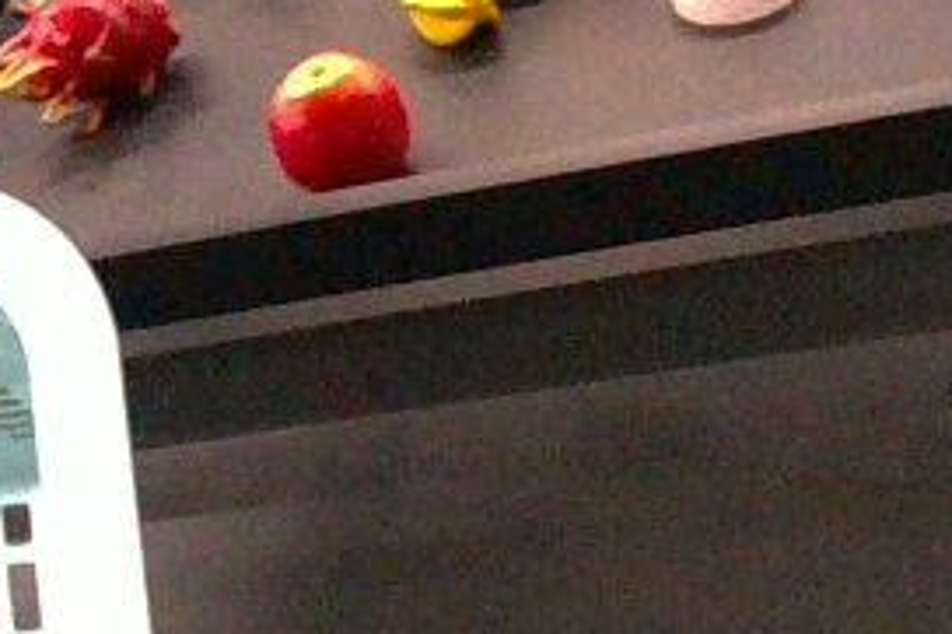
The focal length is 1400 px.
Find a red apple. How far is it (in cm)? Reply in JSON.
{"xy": [337, 106], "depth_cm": 90.0}
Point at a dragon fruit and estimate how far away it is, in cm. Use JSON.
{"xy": [96, 50], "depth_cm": 105.7}
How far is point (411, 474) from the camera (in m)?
0.73
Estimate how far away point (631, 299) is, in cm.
70.8
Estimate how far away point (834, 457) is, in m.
0.67
